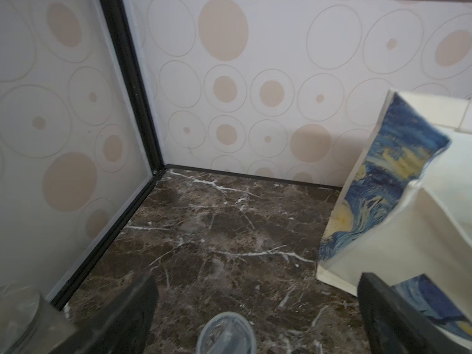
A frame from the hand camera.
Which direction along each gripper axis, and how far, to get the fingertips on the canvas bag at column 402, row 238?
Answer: right by 13.6 cm, down by 5.4 cm and forward by 8.2 cm
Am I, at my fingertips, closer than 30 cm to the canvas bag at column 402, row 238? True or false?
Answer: true
